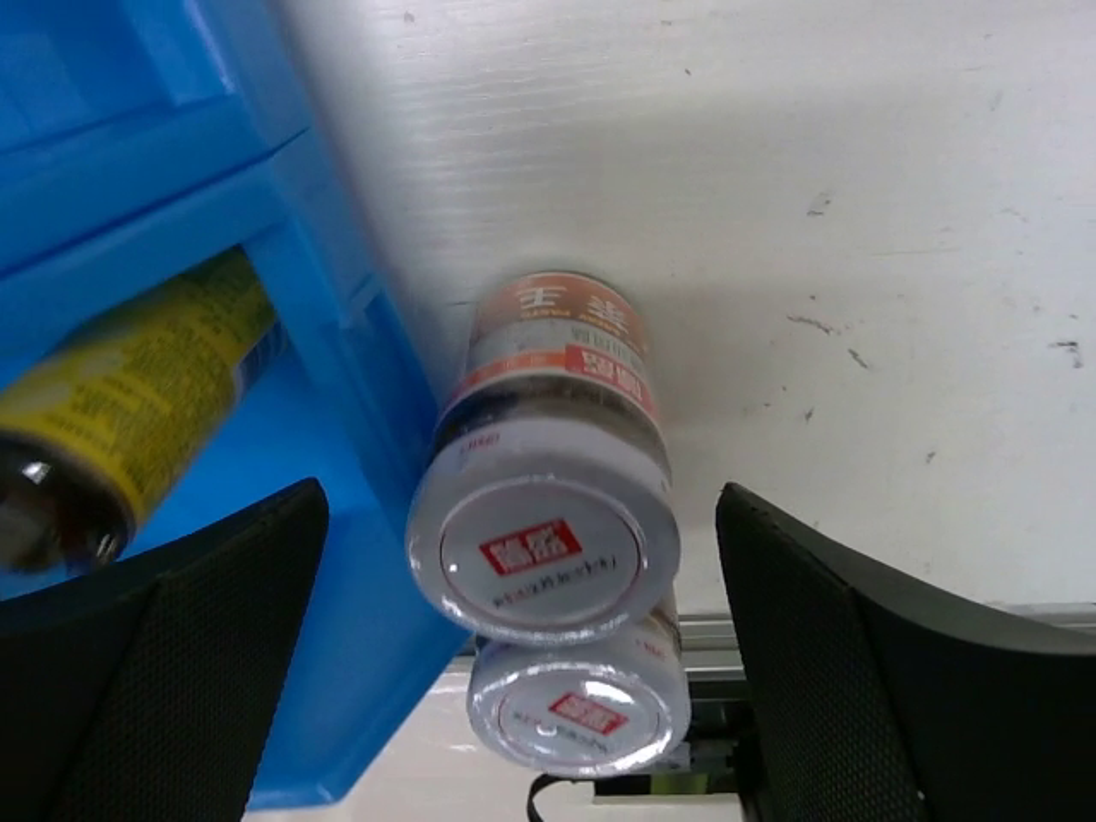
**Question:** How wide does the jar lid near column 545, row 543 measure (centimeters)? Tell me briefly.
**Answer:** 5.8 cm or so.

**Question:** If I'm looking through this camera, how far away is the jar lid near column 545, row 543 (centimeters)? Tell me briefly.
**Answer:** 14.6 cm.

